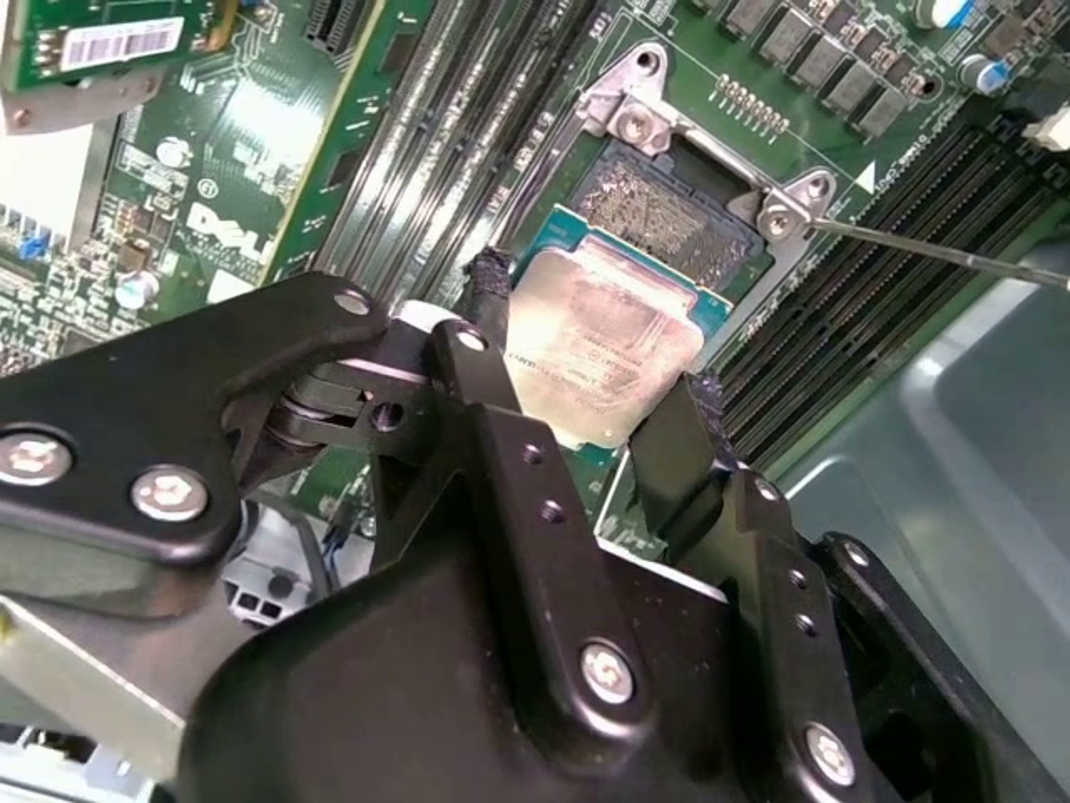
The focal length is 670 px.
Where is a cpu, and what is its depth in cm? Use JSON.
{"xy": [611, 327], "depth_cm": 14.0}
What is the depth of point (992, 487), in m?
0.165
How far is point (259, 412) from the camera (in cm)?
8.8
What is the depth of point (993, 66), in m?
0.149
